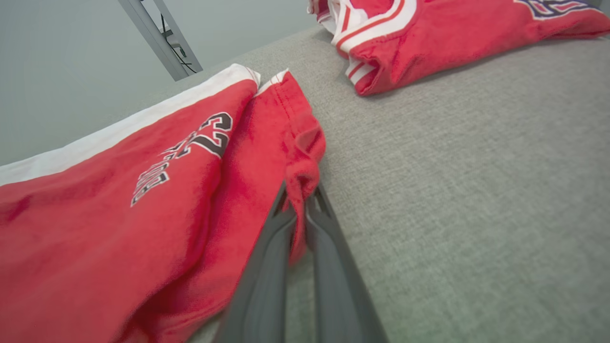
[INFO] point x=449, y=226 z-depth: 9.2 cm
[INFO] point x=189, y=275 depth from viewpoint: 9.3 cm
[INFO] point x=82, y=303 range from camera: 8.4 cm
